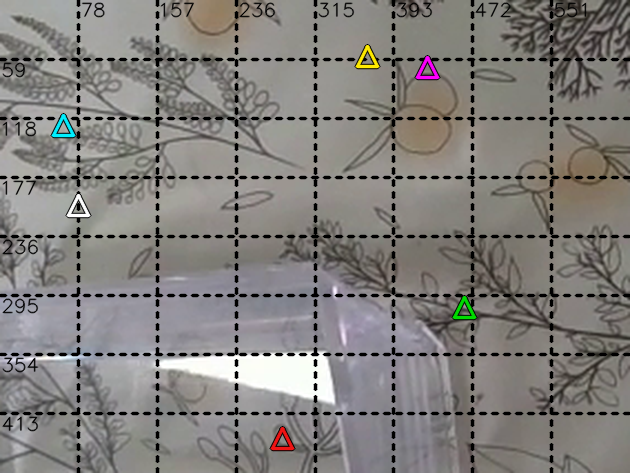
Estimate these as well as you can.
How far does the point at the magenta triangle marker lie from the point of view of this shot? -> ~15.9 centimeters.
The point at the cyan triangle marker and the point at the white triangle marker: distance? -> ~1.7 centimeters.
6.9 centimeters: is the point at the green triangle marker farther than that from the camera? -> Yes.
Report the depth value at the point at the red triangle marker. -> ~17.5 centimeters.
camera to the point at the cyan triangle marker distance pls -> ~18.2 centimeters.
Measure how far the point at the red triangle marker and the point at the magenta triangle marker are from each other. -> ~7.8 centimeters.
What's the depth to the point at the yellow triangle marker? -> ~16.2 centimeters.
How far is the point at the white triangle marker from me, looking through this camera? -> ~18.3 centimeters.
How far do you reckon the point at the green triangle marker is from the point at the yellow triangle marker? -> ~5.0 centimeters.
